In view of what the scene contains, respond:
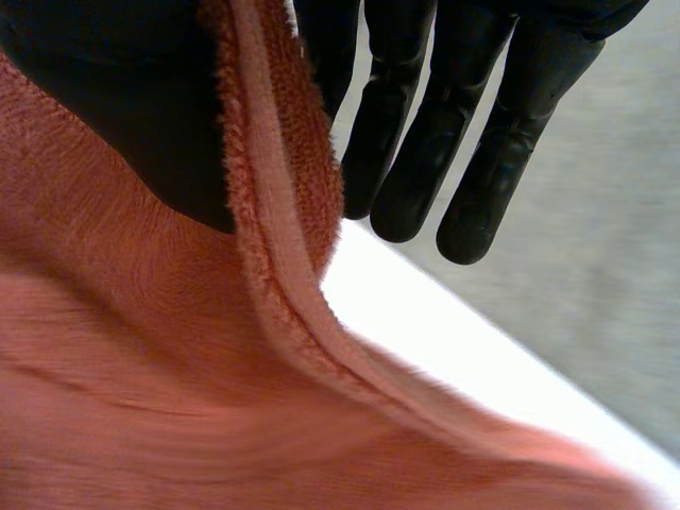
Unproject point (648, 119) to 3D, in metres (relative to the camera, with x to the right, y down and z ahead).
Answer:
(0.329, -0.139, 0.436)

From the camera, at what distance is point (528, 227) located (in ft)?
1.674

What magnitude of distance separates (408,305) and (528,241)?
192 mm

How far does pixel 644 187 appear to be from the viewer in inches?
16.95

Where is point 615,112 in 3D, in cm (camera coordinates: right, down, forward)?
(30.9, -15.5, 45.9)

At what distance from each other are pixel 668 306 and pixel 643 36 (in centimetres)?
29.1

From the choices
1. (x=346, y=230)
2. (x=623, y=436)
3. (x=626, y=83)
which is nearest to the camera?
(x=623, y=436)

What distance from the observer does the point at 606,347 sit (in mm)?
435

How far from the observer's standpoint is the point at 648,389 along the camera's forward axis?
0.405m

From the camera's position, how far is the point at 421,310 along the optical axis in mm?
432

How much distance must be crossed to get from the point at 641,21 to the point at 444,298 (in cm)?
37.5

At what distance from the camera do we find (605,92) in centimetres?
46.9

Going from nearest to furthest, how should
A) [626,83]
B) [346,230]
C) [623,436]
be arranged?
[623,436]
[626,83]
[346,230]

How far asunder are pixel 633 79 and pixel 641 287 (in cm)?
22.7

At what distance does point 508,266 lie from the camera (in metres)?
0.521

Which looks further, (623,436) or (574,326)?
(574,326)

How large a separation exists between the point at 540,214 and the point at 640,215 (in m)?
0.100

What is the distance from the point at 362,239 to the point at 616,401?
1.145 ft

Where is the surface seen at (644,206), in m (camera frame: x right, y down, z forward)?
(0.318, -0.046, 0.428)

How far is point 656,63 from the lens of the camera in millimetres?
439

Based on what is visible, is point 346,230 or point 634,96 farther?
point 346,230

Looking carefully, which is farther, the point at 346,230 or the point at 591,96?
the point at 346,230

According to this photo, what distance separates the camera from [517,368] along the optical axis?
16.24 inches
